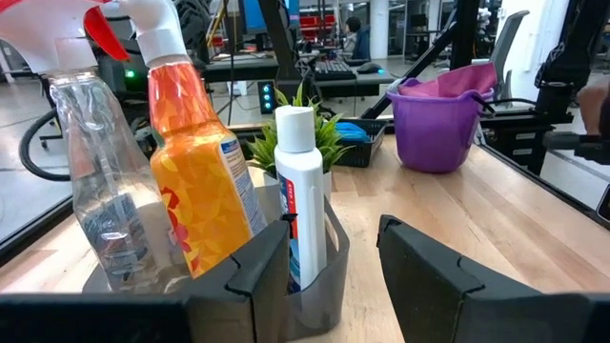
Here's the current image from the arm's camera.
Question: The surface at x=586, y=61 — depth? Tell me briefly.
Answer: Looks like 0.659m.

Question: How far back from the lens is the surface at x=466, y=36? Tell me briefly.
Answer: Estimated at 0.645m.

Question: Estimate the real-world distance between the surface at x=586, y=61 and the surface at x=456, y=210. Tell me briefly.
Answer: Around 0.551m, point to point.

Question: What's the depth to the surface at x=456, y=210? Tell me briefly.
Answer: 0.418m from the camera.

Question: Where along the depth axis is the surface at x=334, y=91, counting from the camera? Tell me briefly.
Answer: Close to 1.156m.

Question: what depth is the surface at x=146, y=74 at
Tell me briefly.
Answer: Maybe 0.338m.

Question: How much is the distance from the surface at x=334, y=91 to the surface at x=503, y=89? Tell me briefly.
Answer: It's about 1.652m.

